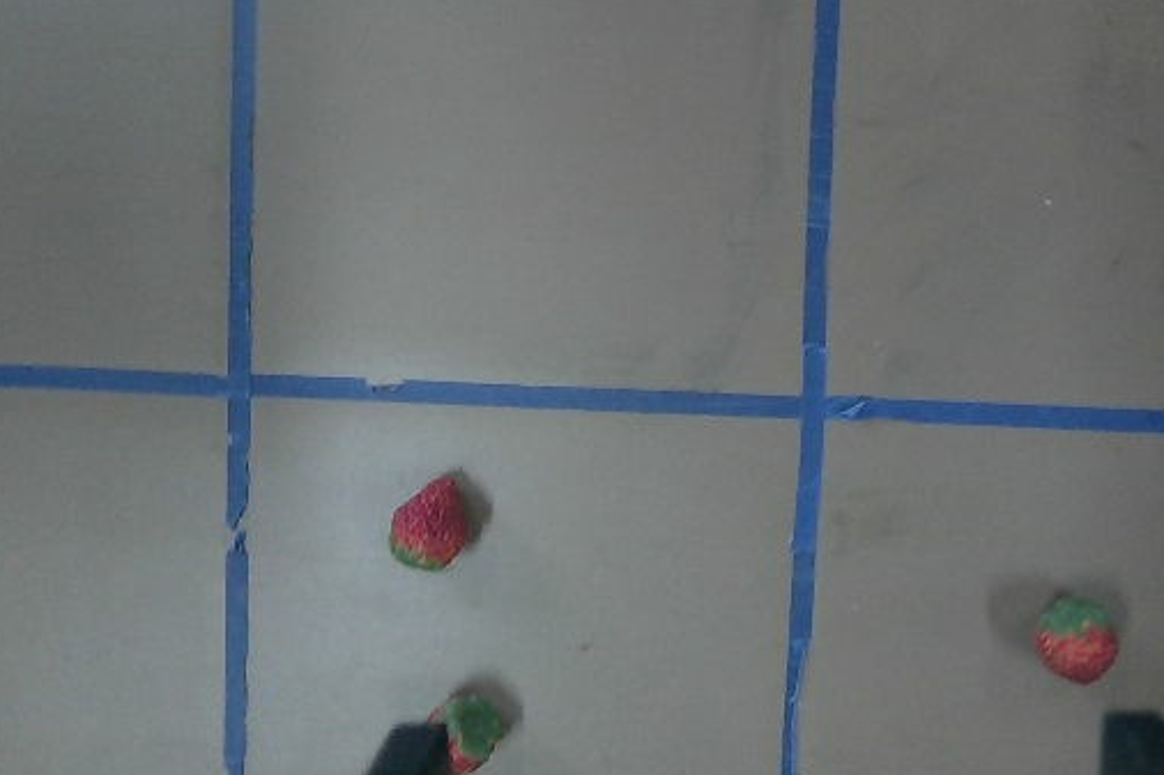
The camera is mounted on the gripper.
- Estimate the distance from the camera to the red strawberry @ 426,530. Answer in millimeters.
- 434 millimeters
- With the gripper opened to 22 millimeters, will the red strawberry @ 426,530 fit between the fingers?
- No
